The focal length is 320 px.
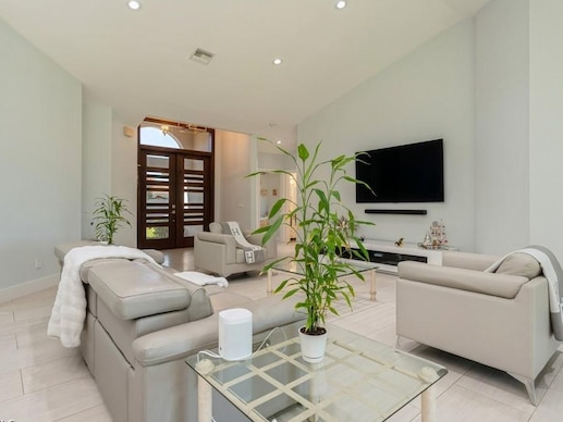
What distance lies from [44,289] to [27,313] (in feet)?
3.34

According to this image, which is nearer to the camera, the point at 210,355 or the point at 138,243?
the point at 210,355

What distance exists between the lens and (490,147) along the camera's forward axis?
3667mm

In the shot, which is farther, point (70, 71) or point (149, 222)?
point (149, 222)

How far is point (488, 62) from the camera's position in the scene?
3.66 metres

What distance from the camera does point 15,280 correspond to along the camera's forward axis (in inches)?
146

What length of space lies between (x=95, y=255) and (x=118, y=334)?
66 cm

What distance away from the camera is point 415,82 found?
4.66 metres

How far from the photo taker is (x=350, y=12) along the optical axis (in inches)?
150

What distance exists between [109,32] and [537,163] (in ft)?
15.5

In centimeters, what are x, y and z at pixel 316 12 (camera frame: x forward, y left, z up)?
(374, -41, 234)

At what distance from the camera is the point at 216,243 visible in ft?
14.6

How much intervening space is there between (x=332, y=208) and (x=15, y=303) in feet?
14.6

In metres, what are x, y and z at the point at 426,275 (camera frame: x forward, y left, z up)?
(2.10, -0.96, -0.43)

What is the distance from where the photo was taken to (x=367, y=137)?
210 inches

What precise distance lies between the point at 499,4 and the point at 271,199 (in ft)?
22.7

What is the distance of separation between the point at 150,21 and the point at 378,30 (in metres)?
2.82

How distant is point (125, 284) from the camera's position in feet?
4.42

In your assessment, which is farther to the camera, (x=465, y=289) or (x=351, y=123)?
(x=351, y=123)

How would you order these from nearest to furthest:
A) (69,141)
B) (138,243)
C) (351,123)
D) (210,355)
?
(210,355) < (69,141) < (351,123) < (138,243)

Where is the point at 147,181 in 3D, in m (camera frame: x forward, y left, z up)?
(7.62, 3.14, 0.71)

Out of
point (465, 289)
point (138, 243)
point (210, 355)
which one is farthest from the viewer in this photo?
point (138, 243)

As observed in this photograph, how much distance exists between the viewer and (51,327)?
1.97 metres
